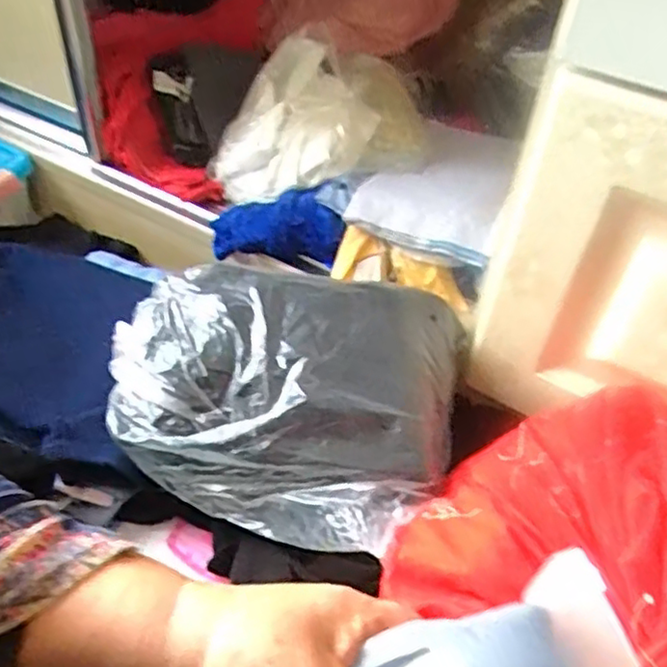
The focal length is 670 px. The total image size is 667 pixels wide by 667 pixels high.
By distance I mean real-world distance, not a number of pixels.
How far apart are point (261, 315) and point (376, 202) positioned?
188 millimetres

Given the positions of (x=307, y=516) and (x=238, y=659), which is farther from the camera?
(x=307, y=516)

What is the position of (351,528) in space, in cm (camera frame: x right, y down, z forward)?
(1.2, 13.2, 45.7)

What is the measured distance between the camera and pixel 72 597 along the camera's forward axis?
0.934ft

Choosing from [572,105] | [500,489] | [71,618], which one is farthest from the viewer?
[500,489]

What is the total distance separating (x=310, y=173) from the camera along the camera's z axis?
678mm

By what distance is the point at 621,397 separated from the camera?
0.510 meters

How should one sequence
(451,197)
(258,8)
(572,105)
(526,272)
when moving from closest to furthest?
(572,105), (526,272), (451,197), (258,8)

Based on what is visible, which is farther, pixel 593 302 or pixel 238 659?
pixel 593 302

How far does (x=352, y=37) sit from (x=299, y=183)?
0.250 m

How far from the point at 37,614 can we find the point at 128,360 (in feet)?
0.945

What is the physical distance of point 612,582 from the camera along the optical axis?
430 millimetres

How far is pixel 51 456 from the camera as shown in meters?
0.554

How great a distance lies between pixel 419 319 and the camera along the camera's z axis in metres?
0.568

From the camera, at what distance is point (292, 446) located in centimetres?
48.8

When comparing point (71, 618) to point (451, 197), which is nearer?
point (71, 618)

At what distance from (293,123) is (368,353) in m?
0.286

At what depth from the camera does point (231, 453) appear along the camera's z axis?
1.629ft

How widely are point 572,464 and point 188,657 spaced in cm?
31.7

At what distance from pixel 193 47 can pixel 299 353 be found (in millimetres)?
587

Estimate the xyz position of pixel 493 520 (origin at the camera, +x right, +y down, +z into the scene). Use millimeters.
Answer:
(108, 127, 458)

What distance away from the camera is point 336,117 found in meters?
0.705

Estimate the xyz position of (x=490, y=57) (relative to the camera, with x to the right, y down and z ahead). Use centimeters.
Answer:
(17.4, -30.6, 74.8)
